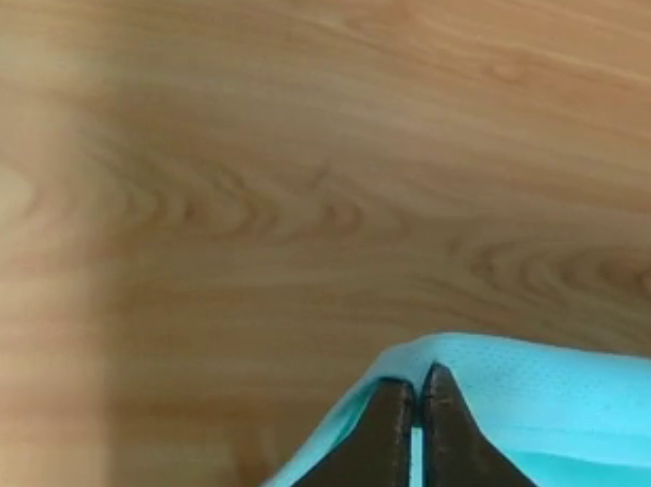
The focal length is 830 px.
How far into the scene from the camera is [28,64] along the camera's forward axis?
0.820ft

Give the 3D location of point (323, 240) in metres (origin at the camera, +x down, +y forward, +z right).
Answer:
(-0.001, 0.284, 0.000)

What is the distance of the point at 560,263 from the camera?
1.026ft

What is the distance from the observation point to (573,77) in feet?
0.99

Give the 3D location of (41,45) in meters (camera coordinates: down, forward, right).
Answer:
(-0.057, 0.250, -0.081)

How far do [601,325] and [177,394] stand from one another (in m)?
0.17

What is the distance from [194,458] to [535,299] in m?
0.14

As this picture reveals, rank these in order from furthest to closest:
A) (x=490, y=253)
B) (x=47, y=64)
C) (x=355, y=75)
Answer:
(x=490, y=253) → (x=355, y=75) → (x=47, y=64)

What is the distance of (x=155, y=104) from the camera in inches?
10.31

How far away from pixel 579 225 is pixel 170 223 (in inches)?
6.03

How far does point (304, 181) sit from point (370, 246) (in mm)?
33

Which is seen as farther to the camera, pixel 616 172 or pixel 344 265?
pixel 616 172

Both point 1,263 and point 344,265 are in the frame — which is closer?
point 1,263

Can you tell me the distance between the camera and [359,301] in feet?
0.96

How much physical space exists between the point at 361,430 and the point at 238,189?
16.9 cm

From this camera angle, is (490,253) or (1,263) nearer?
(1,263)

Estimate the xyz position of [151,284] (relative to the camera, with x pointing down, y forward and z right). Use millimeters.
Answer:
(13, 270, -54)

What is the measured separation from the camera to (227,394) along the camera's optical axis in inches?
11.13

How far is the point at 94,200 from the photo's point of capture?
261 millimetres

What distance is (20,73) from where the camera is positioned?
0.820 ft

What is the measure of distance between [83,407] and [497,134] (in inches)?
6.61

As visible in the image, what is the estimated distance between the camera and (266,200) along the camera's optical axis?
276mm

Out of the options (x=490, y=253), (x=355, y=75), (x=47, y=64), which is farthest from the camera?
(x=490, y=253)
